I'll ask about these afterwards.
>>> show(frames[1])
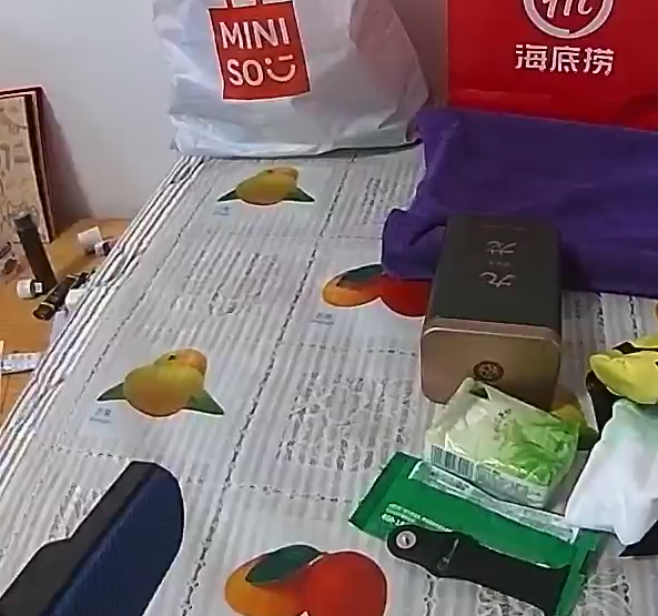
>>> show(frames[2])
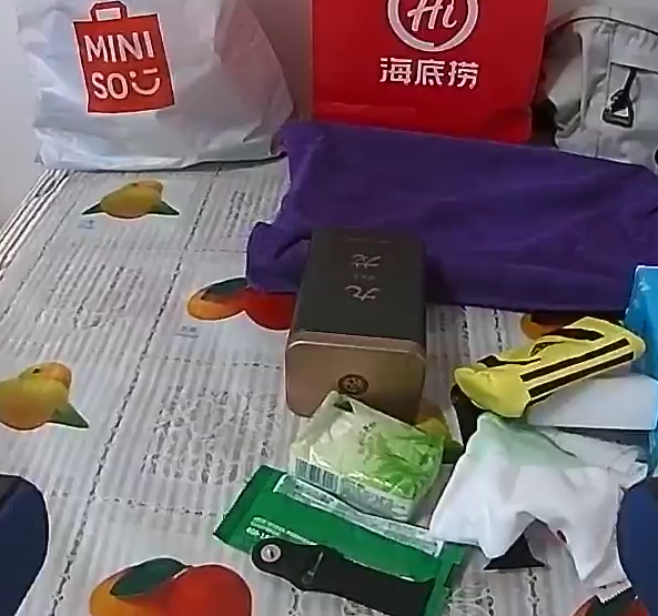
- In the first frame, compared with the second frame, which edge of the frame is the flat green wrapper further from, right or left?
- Left
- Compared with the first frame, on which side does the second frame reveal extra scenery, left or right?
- Right
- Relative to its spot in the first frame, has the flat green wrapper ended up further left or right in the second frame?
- Left
